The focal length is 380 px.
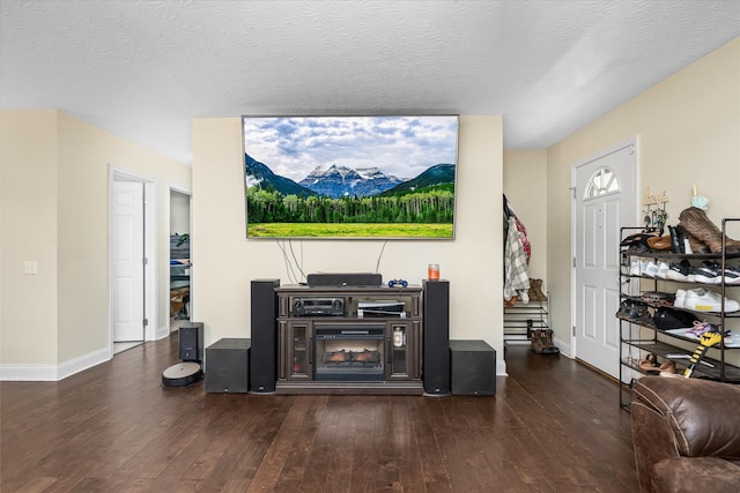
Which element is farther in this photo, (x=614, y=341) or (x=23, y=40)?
(x=614, y=341)

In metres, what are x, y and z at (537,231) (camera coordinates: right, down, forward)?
(2.19, -0.20, 5.01)

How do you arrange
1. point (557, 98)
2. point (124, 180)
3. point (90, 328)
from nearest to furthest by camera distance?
1. point (557, 98)
2. point (90, 328)
3. point (124, 180)

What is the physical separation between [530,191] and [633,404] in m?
3.68

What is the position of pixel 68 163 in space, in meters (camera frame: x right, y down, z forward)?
(-3.00, -0.83, 3.81)

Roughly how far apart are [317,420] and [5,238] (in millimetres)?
3514

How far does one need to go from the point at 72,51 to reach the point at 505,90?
3.20 metres

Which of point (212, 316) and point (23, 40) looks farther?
point (212, 316)

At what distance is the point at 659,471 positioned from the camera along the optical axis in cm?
148

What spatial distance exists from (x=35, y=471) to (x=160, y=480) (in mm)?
746

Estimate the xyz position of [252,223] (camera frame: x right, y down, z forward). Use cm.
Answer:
(-116, -23, 378)

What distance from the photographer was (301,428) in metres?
2.66

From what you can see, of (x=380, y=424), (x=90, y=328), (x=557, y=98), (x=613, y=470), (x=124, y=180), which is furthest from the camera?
(x=124, y=180)

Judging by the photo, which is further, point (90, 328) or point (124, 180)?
point (124, 180)

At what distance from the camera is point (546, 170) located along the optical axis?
4996mm

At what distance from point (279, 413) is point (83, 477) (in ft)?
3.93

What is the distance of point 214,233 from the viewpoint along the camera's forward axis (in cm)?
385

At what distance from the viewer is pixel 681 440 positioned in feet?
4.90

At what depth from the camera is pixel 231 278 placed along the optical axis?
3.85 metres

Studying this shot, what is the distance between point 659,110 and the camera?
3.07m

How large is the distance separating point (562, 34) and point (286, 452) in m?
3.09

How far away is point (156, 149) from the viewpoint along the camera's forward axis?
16.4 ft

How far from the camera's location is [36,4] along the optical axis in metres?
2.10
